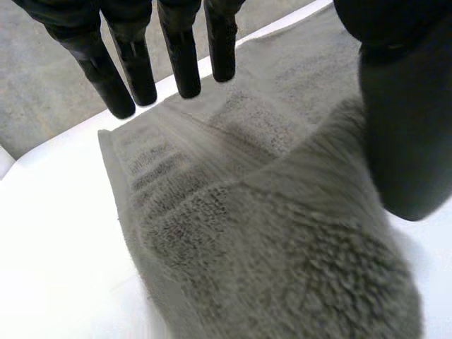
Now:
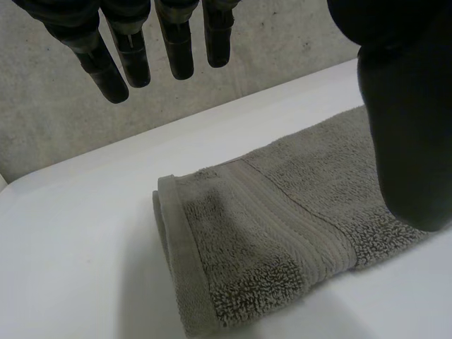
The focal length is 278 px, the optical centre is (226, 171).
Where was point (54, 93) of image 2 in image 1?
[43, 57]
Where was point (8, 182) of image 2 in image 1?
[15, 158]
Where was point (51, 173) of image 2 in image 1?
[57, 142]
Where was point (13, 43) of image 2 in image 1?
out of view
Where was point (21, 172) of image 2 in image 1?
[26, 147]
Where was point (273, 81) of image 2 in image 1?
[272, 16]
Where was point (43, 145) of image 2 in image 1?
[43, 115]
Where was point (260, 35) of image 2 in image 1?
out of view
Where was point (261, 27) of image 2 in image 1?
out of view
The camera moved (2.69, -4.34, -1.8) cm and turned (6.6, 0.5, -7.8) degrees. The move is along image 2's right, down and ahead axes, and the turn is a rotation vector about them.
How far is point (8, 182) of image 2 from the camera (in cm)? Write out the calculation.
In image 1: (15, 158)
Lens distortion: small
Corrected for the turn = (15, 158) rotated by (-6.6, -0.5, 7.8) degrees = (14, 161)
Shift in y = 161 - 182 = -21 px
Pixels from centre = 161 - 171 = -10 px
Depth = (focal length · move down - pixels from centre · move ahead) / shift = (278 · (-4.34) - (-10) · (-1.8)) / (-21) = (-1206.52 - 18) / (-21) = -1224.52 / (-21) = 58.3 cm
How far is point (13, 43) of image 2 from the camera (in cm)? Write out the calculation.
In image 1: out of view, so can't triangulate
Depth ≈ 52.4 cm
